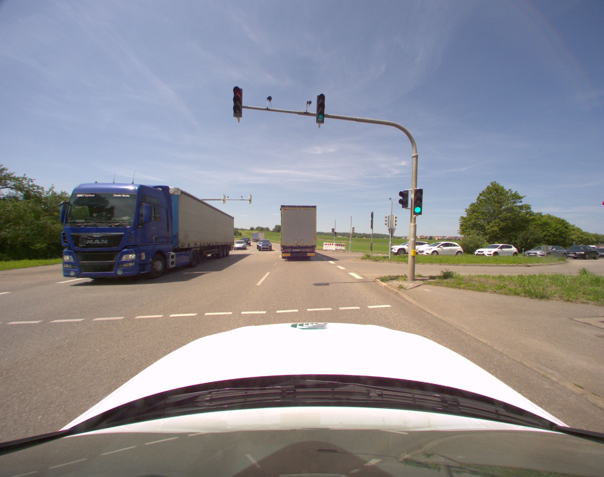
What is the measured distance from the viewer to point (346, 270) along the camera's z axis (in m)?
11.5

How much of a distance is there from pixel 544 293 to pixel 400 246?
19.8m

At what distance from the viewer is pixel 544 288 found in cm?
573

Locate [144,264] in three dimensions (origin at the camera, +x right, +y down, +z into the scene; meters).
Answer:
(-6.04, 1.00, 8.44)

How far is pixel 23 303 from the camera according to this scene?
18.6 feet

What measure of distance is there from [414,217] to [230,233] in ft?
60.1

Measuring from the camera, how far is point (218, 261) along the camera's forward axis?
55.7ft

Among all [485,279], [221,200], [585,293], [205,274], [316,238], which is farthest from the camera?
[221,200]

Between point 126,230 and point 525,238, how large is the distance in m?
58.6

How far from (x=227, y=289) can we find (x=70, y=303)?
3.70 m

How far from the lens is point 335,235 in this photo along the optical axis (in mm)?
31387

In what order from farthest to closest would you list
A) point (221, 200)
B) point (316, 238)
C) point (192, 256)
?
point (221, 200) > point (316, 238) > point (192, 256)

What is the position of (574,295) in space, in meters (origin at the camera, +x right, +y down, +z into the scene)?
(6.40, 1.38, 5.40)

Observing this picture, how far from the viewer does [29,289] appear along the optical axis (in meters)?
7.33

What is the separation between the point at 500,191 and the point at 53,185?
5323 cm

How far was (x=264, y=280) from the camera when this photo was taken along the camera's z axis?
8.75 m

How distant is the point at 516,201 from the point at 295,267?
122ft

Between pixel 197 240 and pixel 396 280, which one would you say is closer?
pixel 396 280

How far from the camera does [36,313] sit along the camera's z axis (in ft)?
15.8

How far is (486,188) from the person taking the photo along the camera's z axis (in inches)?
1389

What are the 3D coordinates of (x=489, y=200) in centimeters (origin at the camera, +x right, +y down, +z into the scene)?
(2811, -550, 3475)

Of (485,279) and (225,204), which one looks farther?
(225,204)

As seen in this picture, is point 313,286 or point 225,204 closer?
point 313,286
